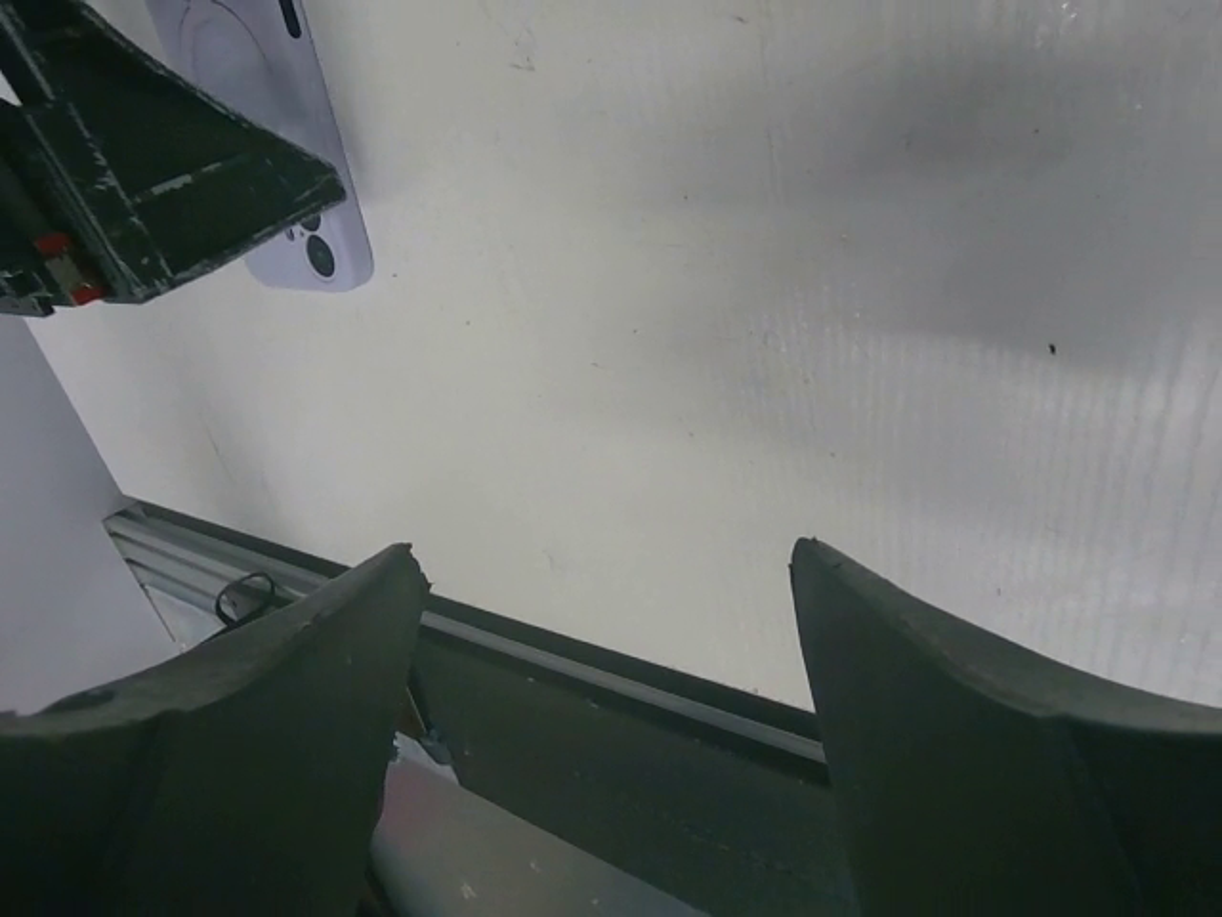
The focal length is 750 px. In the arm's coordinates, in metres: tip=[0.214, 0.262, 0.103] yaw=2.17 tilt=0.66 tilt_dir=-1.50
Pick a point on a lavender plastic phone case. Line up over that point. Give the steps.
Lavender plastic phone case: at (243, 48)
Going straight down, the gripper lands at: (789, 385)
Offset right in the picture ≈ -0.210 m
Offset up in the picture ≈ 0.081 m
Picture right, in the arm's axes = (cos(yaw), sin(yaw)) = (cos(2.17), sin(2.17)) = (-0.564, 0.826)
Picture up, in the arm's axes = (-sin(yaw), cos(yaw)) = (-0.826, -0.564)
Move = offset right × picture right + offset up × picture up = -0.210 × (-0.564, 0.826) + 0.081 × (-0.826, -0.564) = (0.052, -0.219) m
Goal = tip + move = (0.214, 0.262) + (0.052, -0.219) = (0.266, 0.043) m
Length of the move = √(0.052² + (-0.219)²) = 0.225 m
Lined up before the move (within 0.02 m)? 0.225 ≥ 0.02, so no
